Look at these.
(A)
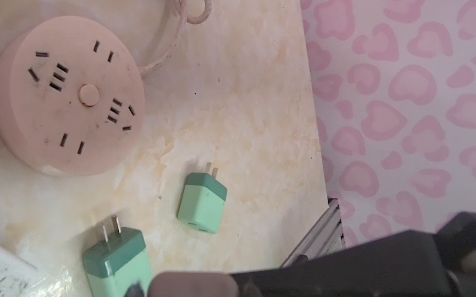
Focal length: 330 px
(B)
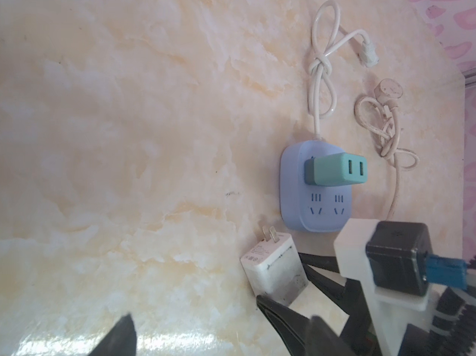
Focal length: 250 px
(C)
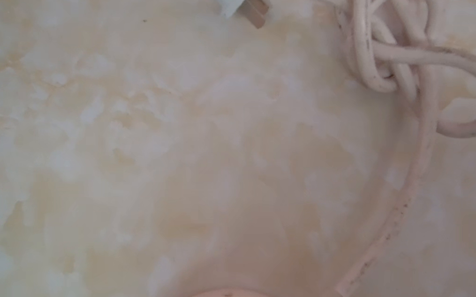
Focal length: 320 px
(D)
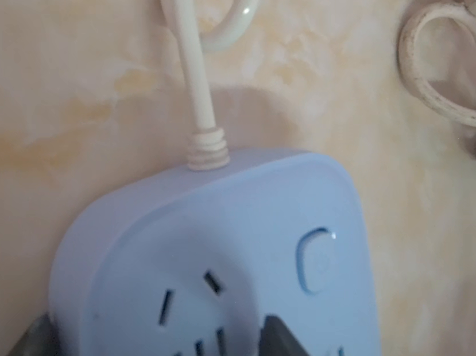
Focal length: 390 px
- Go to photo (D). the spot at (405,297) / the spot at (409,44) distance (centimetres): 11.3
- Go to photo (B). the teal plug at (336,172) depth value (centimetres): 24.7
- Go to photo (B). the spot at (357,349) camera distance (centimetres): 17.3
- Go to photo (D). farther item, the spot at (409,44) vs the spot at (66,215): spot at (409,44)
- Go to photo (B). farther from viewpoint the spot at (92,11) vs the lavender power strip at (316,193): lavender power strip at (316,193)
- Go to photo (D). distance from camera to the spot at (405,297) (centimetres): 21.4
